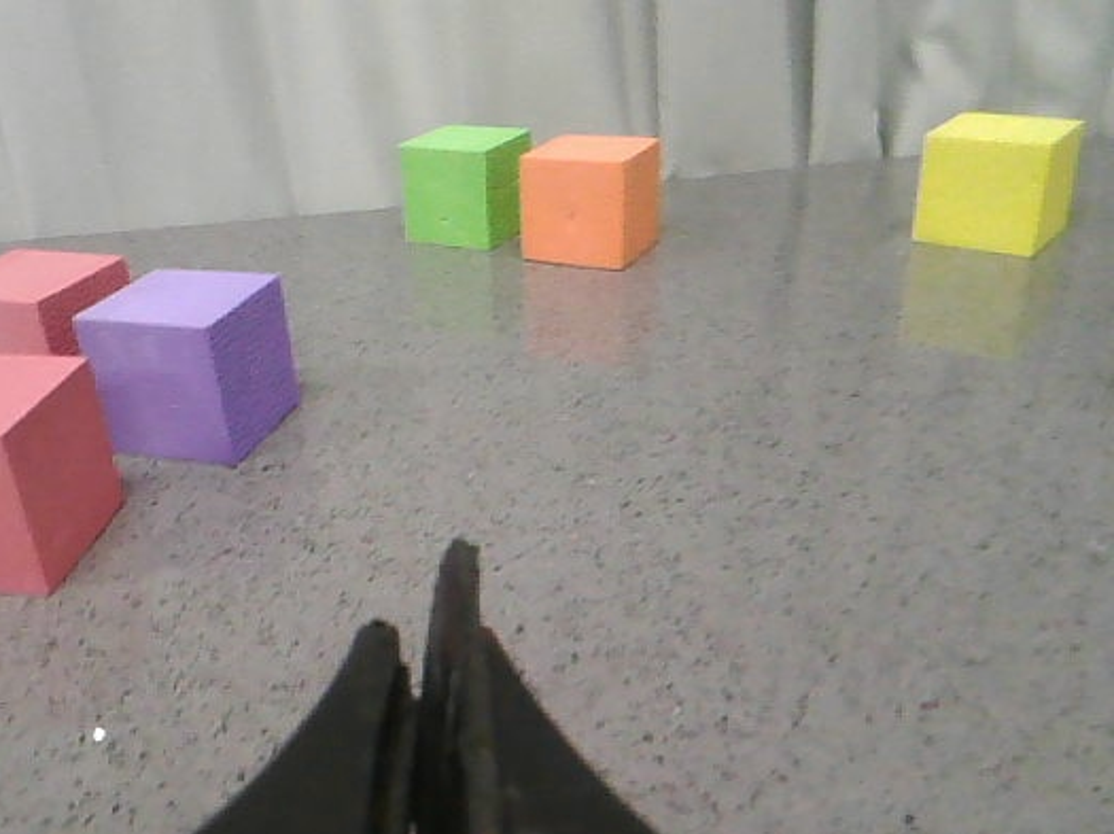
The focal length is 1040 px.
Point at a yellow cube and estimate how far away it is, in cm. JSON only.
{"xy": [998, 170], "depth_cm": 54.2}
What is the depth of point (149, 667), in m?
0.306
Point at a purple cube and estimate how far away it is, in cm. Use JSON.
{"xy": [187, 349], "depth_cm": 39.0}
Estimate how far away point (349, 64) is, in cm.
69.6
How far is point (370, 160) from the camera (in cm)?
72.4
